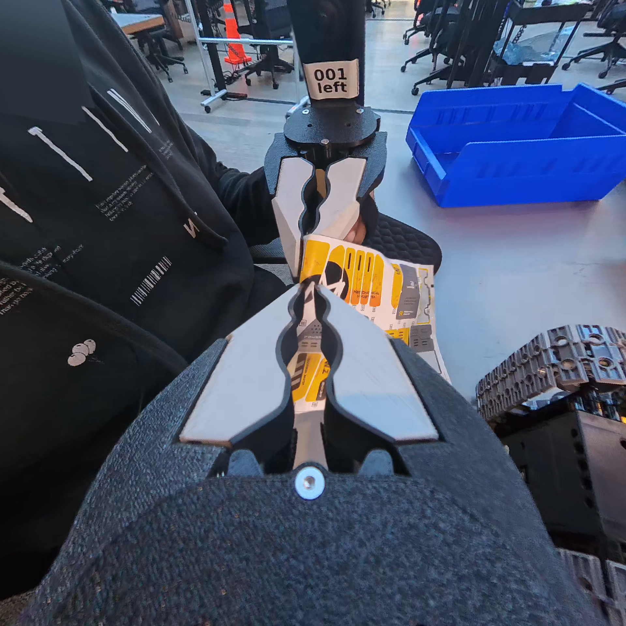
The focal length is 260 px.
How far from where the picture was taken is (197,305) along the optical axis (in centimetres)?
23.2

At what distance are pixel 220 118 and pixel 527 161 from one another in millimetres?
2965

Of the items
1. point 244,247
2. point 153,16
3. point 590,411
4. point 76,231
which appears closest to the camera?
point 590,411

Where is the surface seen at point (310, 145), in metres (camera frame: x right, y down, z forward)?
(-0.002, -0.125, 0.197)

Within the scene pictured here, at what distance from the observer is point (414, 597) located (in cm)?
3.9

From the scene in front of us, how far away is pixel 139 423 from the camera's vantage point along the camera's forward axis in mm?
67

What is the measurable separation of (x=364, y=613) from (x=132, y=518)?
0.043 metres

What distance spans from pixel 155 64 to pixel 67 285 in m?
5.027

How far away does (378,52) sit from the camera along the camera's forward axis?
3.720m

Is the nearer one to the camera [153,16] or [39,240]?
[39,240]

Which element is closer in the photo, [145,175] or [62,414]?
[62,414]

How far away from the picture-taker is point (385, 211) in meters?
0.436

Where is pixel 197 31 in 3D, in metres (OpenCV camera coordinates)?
(-1.005, -2.458, 2.291)

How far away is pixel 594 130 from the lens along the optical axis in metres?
0.436

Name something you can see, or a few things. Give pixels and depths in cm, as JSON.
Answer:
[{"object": "sticker sheet", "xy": [379, 291], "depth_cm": 18.5}, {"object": "grey table", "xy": [528, 271], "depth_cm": 34.7}, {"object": "blue bin", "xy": [508, 159], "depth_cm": 36.1}, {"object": "black hoodie", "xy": [118, 203], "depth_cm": 19.2}]

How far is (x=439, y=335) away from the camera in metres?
0.296

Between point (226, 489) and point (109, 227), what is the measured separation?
0.680ft

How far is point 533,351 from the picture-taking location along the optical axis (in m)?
0.172
